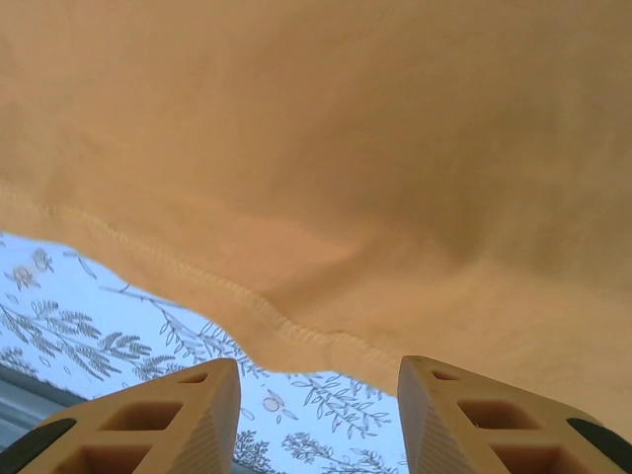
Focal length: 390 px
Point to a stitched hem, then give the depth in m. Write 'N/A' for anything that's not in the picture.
(286, 331), 0.157m
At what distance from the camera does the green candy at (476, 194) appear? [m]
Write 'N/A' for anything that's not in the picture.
N/A
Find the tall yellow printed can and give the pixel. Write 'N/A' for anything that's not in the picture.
N/A
